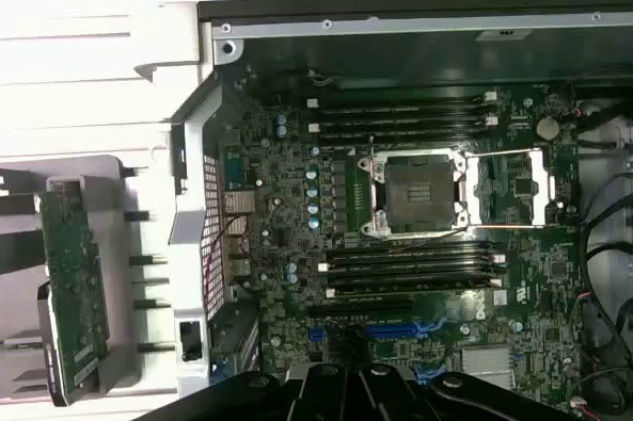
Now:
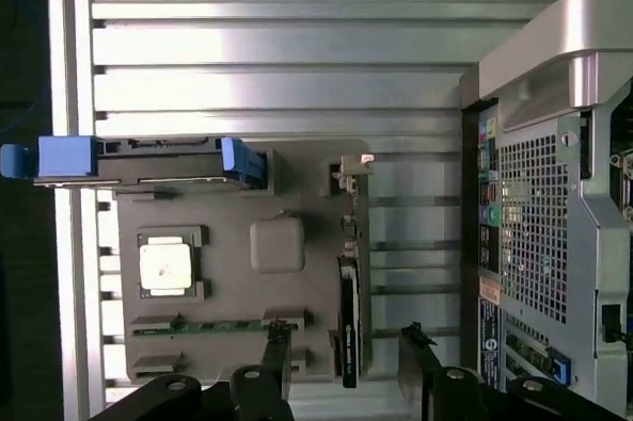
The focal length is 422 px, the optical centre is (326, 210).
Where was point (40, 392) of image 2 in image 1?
out of view
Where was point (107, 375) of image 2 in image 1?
out of view
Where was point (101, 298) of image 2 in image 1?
out of view
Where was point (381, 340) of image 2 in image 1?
[150, 354]
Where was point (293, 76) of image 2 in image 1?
[43, 94]
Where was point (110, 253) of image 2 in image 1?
out of view
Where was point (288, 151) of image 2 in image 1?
[39, 170]
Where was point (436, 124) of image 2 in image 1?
hidden
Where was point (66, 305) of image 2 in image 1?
out of view
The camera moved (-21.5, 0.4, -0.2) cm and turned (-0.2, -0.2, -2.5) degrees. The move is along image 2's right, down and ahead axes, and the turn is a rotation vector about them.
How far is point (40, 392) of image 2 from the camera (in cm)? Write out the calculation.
In image 1: out of view, so can't triangulate
Depth: about 119.7 cm
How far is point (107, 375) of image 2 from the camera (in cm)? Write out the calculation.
In image 1: out of view, so can't triangulate
Depth: about 37.7 cm
